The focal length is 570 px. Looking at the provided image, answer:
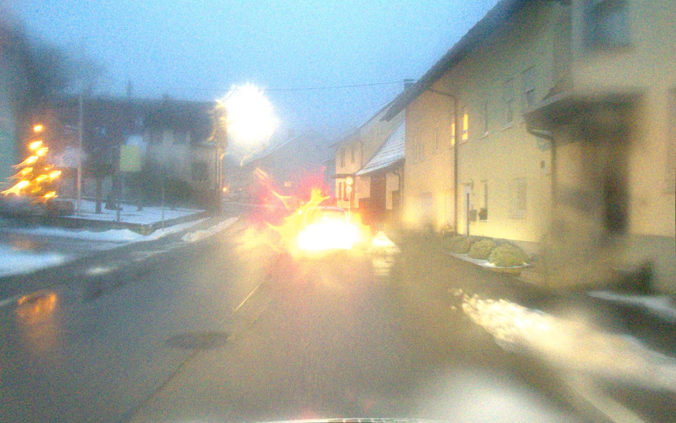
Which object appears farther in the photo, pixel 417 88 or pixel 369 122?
pixel 369 122

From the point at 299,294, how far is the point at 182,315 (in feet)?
7.48

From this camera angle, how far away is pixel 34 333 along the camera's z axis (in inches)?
266

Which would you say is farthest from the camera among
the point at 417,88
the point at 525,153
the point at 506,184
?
the point at 417,88

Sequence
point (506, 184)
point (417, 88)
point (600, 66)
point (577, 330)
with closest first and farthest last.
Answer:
point (577, 330) < point (600, 66) < point (506, 184) < point (417, 88)

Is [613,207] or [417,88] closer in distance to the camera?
[613,207]

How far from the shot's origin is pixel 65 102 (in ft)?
120

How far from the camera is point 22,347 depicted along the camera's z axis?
622 cm

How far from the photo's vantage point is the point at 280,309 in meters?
8.27

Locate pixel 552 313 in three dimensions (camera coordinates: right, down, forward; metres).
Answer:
(2.52, 1.22, 6.86)

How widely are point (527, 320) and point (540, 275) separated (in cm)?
487

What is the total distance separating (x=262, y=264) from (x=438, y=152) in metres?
12.0

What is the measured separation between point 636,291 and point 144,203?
3953 cm

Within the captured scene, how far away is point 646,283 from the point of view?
9.34 metres

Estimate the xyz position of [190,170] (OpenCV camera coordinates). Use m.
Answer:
(-13.14, -3.07, 48.69)

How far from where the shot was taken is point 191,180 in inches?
1915

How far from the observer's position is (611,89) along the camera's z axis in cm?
1056

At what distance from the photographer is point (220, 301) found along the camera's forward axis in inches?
352

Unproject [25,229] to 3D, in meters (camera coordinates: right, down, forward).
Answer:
(-11.75, 0.76, 21.02)

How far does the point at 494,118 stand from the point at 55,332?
46.7ft

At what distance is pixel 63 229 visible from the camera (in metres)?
21.4

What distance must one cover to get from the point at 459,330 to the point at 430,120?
757 inches

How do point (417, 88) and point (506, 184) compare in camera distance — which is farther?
point (417, 88)
